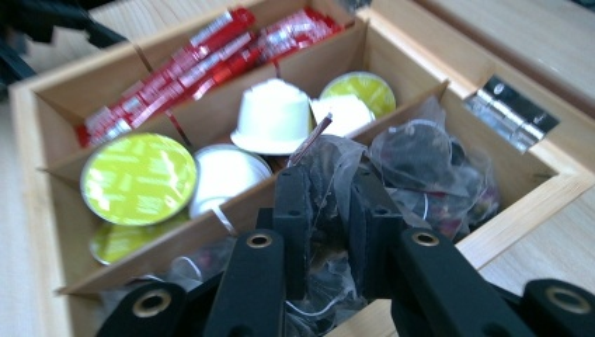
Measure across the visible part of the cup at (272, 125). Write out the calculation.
Physical size: about 4.3 cm
Endpoints: (264, 154), (285, 82)
Size in the image = sqrt((285 - 264)^2 + (154 - 82)^2) = 75 px
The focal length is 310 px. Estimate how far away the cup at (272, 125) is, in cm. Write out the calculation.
Depth = focal length * physical size / size in the image = 310 * 4.3 / 75 = 17.8 cm
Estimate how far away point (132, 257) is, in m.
0.13
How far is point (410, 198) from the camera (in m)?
0.15
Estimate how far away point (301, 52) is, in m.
0.19
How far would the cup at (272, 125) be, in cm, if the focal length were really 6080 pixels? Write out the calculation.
Depth = focal length * physical size / size in the image = 6080 * 4.3 / 75 = 348.6 cm
